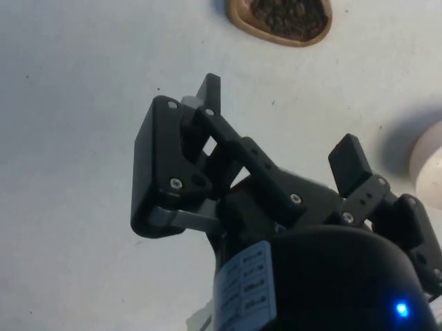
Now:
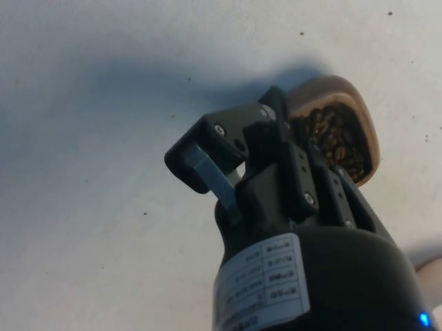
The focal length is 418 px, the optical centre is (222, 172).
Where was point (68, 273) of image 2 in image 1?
[108, 155]
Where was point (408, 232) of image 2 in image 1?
[396, 94]
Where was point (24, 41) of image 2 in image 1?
out of view
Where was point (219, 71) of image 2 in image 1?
out of view
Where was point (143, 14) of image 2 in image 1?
out of view
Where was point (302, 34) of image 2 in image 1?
out of view
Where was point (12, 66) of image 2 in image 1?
out of view
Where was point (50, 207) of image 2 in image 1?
[83, 88]
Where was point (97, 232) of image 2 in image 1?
[122, 112]
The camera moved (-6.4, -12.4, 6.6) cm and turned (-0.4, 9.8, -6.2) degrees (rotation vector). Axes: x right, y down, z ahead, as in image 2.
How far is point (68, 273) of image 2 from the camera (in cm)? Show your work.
In image 1: (108, 155)
Lens distortion: small
With the camera's turn undone = (108, 155) rotated by (0.4, -9.8, 6.2) degrees = (30, 134)
Disparity in y = 134 - 273 = -139 px
Pixels from centre = 134 - 172 = -38 px
Depth = (focal length * move down - pixels from centre * move ahead) / disparity = (418 * (-12.4) - (-38) * 6.6) / (-139) = (-5183.2 - (-250.8)) / (-139) = -4932.4 / (-139) = 35.5 cm
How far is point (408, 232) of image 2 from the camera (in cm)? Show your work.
In image 1: (396, 94)
Lens distortion: small
With the camera's turn undone = (396, 94) rotated by (0.4, -9.8, 6.2) degrees = (324, 110)
Disparity in y = 110 - 232 = -122 px
Pixels from centre = 110 - 172 = -62 px
Depth = (focal length * move down - pixels from centre * move ahead) / disparity = (418 * (-12.4) - (-62) * 6.6) / (-122) = (-5183.2 - (-409.2)) / (-122) = -4774 / (-122) = 39.1 cm
